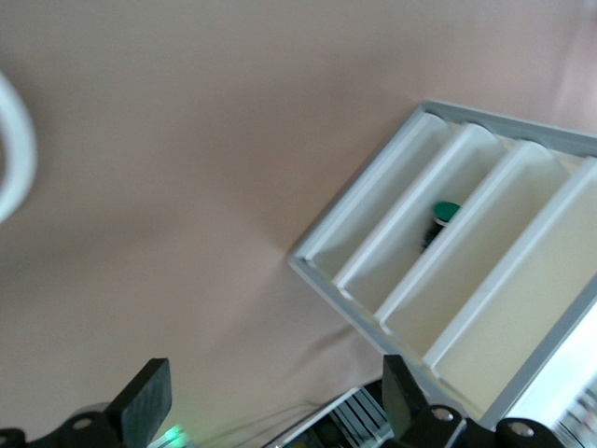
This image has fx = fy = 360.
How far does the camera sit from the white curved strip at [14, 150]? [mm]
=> 263
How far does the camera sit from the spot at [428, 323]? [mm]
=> 367
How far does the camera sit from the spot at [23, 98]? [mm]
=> 263
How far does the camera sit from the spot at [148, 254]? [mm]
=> 376
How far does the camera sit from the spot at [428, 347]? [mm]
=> 359
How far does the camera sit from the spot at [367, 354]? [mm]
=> 746
